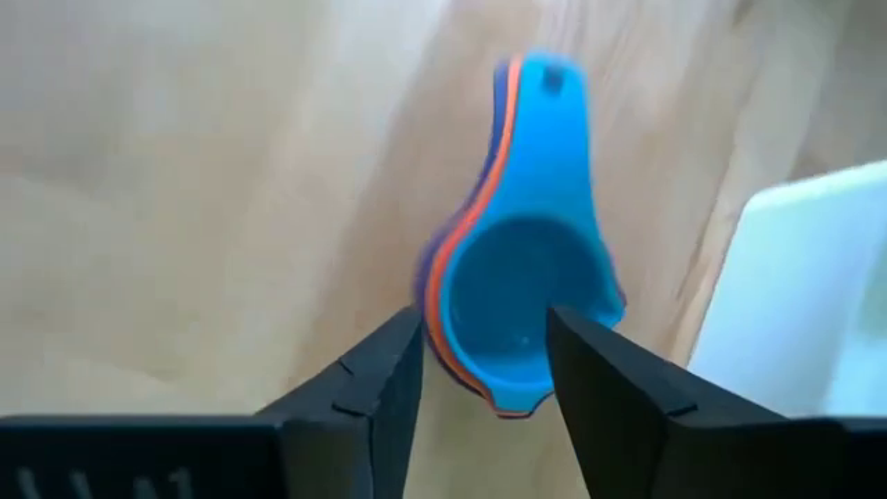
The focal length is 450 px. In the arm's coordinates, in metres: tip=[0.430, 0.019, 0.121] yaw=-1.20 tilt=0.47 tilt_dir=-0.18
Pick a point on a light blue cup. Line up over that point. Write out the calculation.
Light blue cup: at (527, 297)
Going straight down, the gripper lands at: (431, 311)
Error right in the image ~ 0.044 m
Error up in the image ~ 0.005 m
Image right, in the arm's axes = (cos(yaw), sin(yaw)) = (cos(-1.20), sin(-1.20)) = (0.362, -0.932)
Image up, in the arm's axes = (-sin(yaw), cos(yaw)) = (0.932, 0.362)
Move = error right * image right + error up * image up = 0.044 * (0.362, -0.932) + 0.005 * (0.932, 0.362) = (0.021, -0.039) m
Goal = tip + move = (0.430, 0.019) + (0.021, -0.039) = (0.451, -0.020) m
Distance to move = sqrt(0.021**2 + (-0.039)**2) = 0.044 m
Lined up to begin with (within 0.02 m)? 0.044 >= 0.02, so no
